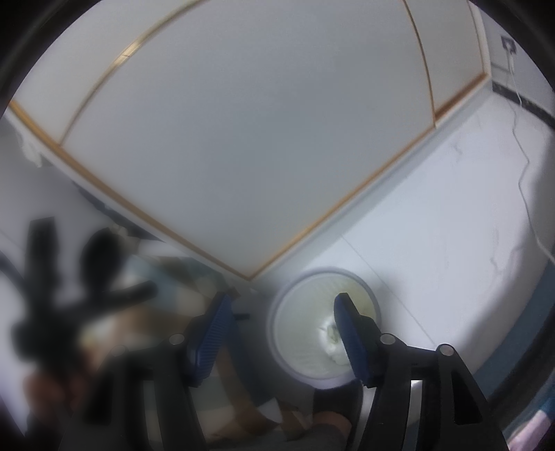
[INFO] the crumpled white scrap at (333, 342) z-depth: 454 mm.
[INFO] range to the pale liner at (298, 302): 411 mm.
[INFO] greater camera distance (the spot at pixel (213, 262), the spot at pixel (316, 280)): The spot at pixel (213, 262).
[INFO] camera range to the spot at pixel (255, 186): 403 mm.
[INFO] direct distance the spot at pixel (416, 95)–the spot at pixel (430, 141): 206 mm.
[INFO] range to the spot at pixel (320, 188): 480 mm.
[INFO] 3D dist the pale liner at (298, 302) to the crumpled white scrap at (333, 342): 152 mm.
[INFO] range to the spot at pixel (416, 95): 390 mm.
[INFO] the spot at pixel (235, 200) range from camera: 403 mm.
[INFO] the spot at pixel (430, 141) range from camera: 532 mm.
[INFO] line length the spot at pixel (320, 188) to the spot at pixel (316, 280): 216 mm.
